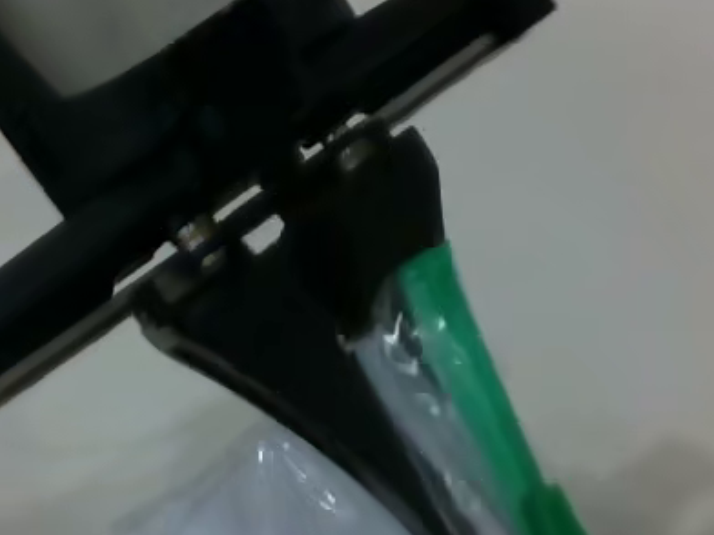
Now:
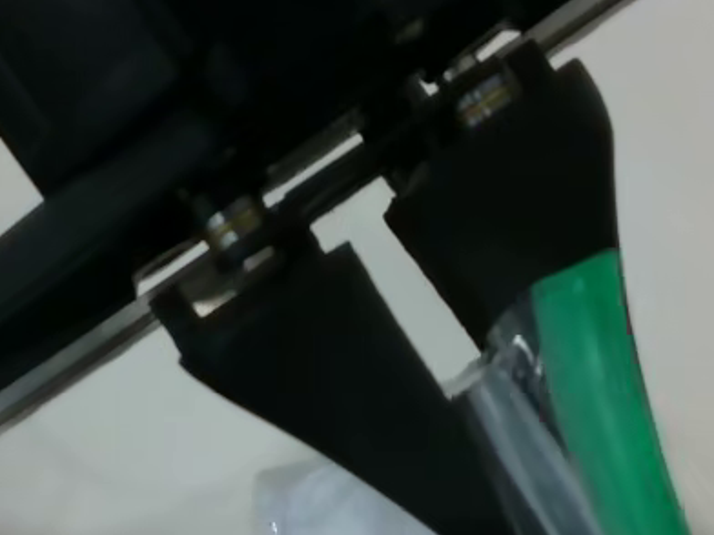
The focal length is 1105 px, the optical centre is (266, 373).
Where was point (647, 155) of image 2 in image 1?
[526, 201]
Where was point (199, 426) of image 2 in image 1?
[126, 459]
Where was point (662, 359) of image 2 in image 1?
[545, 392]
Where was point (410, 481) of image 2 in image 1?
moved
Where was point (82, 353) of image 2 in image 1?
moved
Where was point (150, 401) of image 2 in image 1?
[77, 435]
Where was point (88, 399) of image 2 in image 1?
[15, 434]
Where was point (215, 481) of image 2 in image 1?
[145, 512]
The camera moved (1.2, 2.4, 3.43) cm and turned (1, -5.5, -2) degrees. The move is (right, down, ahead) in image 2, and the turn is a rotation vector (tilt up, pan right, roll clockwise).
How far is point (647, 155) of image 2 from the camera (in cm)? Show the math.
In image 1: (526, 201)
Lens distortion: small
Without the rotation = (526, 201) rotated by (-1, 5.5, 2) degrees = (646, 227)
Parallax in y = 227 - 155 = 72 px
Pixels from centre = 227 - 373 = -146 px
Depth = (focal length × move down - pixels from centre × move ahead) / parallax = (1105 × 2.4 - (-146) × 3.43) / 72 = (2652 - (-500.78)) / 72 = 3152.78 / 72 = 43.8 cm
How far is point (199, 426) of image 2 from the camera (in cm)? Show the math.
In image 1: (126, 459)
Lens distortion: small
Without the rotation = (126, 459) rotated by (-1, 5.5, 2) degrees = (229, 475)
Parallax in y = 475 - 426 = 49 px
Pixels from centre = 475 - 373 = 102 px
Depth = (focal length × move down - pixels from centre × move ahead) / parallax = (1105 × 2.4 - 102 × 3.43) / 49 = (2652 - 349.86) / 49 = 2302.14 / 49 = 47.0 cm
